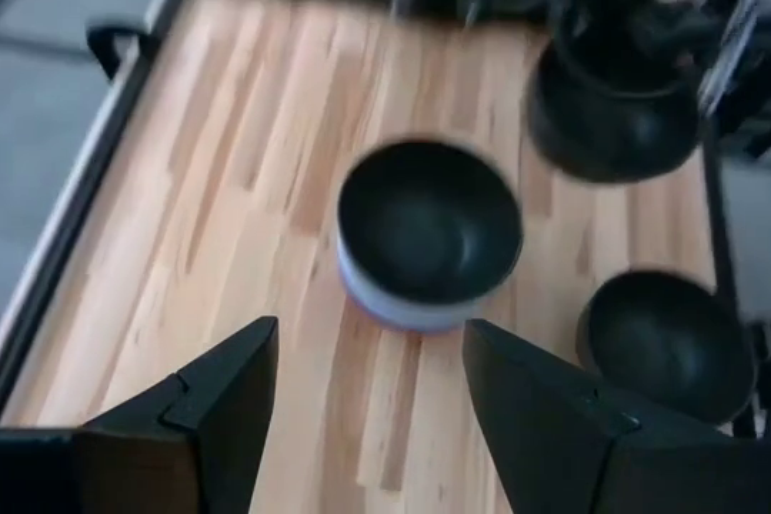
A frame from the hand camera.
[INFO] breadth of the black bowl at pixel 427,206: 5.6 in
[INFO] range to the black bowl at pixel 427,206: 15.7 in
